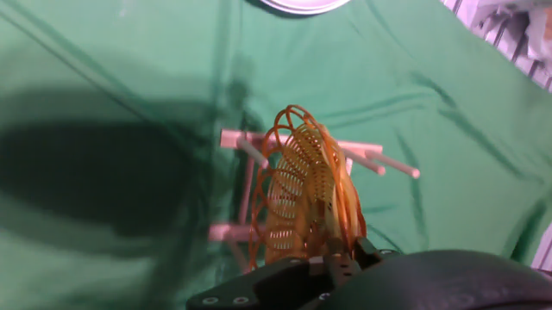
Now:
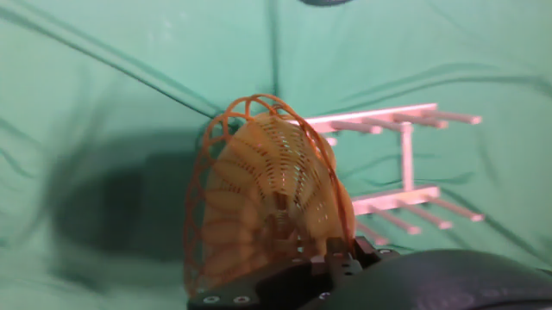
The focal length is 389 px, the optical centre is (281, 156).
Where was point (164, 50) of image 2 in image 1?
[93, 29]
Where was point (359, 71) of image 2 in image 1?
[309, 96]
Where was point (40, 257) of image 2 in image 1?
out of view
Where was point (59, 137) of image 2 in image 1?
out of view
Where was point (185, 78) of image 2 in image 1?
[112, 65]
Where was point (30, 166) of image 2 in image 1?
out of view
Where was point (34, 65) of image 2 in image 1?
out of view
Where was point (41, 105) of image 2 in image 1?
out of view
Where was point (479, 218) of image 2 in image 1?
hidden
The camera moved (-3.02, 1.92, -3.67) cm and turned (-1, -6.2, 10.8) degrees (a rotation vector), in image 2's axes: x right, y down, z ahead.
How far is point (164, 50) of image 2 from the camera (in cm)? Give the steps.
Match in image 1: (93, 29)
Lens distortion: small
With the camera's turn undone = (93, 29) rotated by (1, 6.2, -10.8) degrees = (122, 60)
Disparity in x = 122 − 164 = -42 px
Pixels from centre = 122 − 281 = -159 px
Depth = (focal length × move right − pixels from centre × move ahead) / disparity = (389 × (-3.02) − (-159) × (-3.67)) / (-42) = (-1174.78 − 583.53) / (-42) = -1758.31 / (-42) = 41.9 cm
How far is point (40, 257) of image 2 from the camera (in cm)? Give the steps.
Match in image 1: out of view, so can't triangulate
Depth by eye ≈ 41.8 cm
